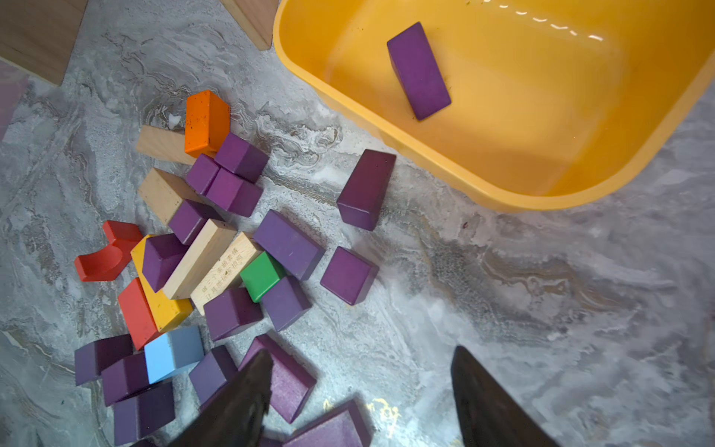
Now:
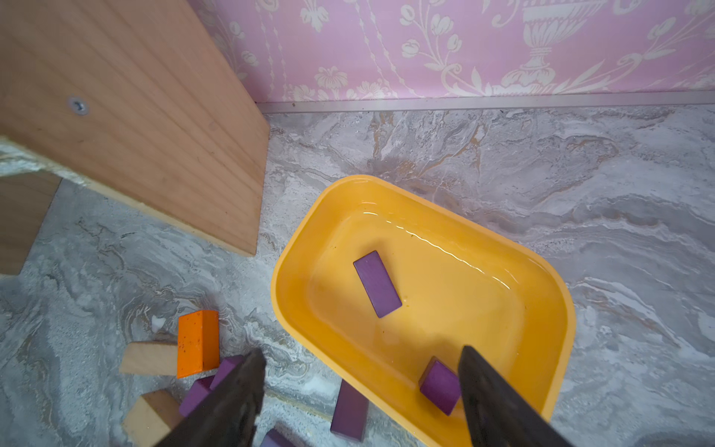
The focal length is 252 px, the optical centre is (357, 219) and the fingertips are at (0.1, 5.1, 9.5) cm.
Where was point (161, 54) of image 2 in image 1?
out of view
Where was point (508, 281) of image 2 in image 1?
[612, 37]
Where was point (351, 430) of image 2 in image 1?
[363, 199]
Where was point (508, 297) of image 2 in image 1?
[605, 66]
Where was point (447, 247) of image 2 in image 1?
[522, 5]
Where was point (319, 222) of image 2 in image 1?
out of view
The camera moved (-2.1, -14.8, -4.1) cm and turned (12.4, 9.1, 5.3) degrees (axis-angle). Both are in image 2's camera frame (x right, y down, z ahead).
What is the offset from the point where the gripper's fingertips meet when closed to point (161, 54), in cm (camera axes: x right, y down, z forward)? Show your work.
Same point in image 1: out of view, so can't triangulate
Estimated depth ~ 21.0 cm
Right of the camera ~ -16.5 cm
Down from the camera ~ -12.8 cm
From the fingertips = (right, down, depth) - fingertips = (-16.5, -12.8, 21.0) - (0.1, 5.1, 9.5) = (-16.6, -17.9, 11.5) cm
Between the fingers? no
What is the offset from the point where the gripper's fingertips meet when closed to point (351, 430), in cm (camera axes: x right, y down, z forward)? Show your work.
Same point in image 1: (363, 199)
Lens distortion: small, but non-square pixels can throw off triangulation
Estimated depth ~ 22.8 cm
Right of the camera ~ -0.5 cm
Down from the camera ~ 17.9 cm
From the fingertips = (right, down, depth) - fingertips = (-0.5, 17.9, 22.8) - (0.1, 5.1, 9.5) = (-0.6, 12.8, 13.3) cm
Between the fingers? no
